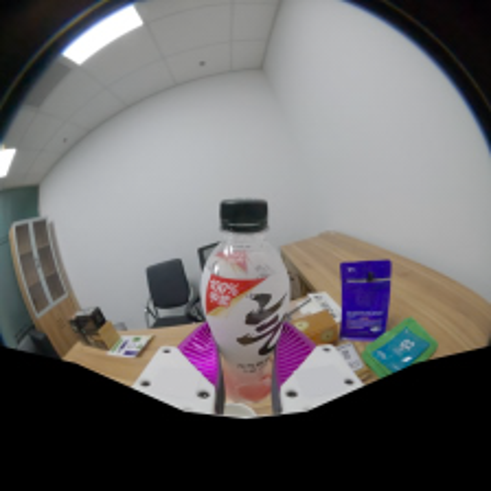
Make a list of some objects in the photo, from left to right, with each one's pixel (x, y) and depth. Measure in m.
1. brown cardboard box: [106, 336]; 0.522 m
2. black office chair: [167, 281]; 1.457 m
3. black office chair: [204, 250]; 1.366 m
4. brown cardboard box: [321, 327]; 0.364 m
5. purple pouch: [364, 286]; 0.349 m

